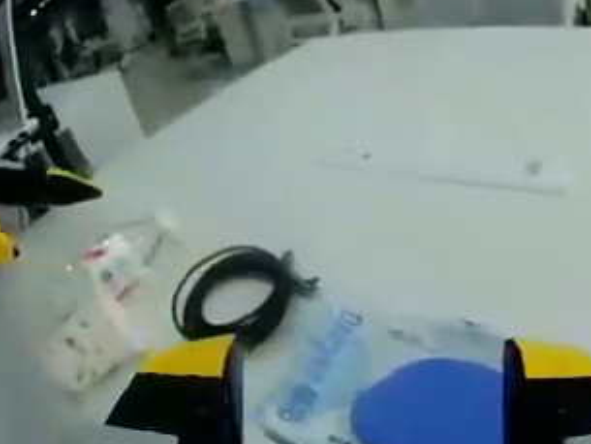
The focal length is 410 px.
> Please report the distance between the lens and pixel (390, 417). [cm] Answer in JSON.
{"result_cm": 21.7}
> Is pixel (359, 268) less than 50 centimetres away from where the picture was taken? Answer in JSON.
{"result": true}
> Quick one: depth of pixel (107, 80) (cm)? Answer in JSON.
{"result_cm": 196.4}
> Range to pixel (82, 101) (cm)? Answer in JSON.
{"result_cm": 187.3}
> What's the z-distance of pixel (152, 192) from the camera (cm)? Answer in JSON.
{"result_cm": 58.7}
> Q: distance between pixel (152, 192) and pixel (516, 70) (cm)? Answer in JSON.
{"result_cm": 60.0}
